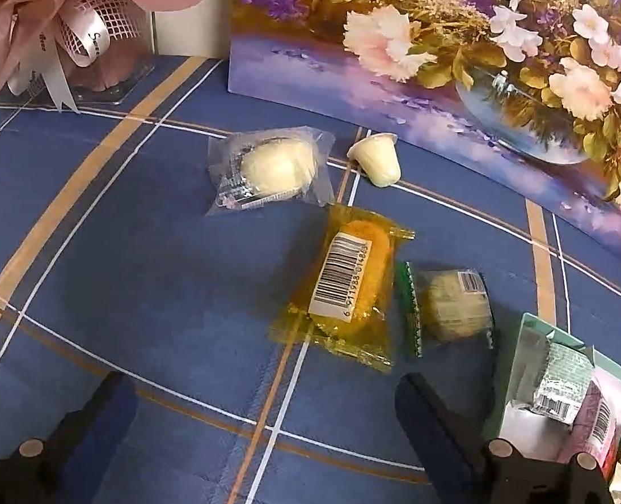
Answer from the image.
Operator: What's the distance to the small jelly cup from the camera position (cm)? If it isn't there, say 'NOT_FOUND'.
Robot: Roughly 28.5 cm from the viewpoint.
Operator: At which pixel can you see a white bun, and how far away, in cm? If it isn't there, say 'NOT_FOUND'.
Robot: (270,169), 24.2 cm
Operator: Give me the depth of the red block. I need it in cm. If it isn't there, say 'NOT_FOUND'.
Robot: NOT_FOUND
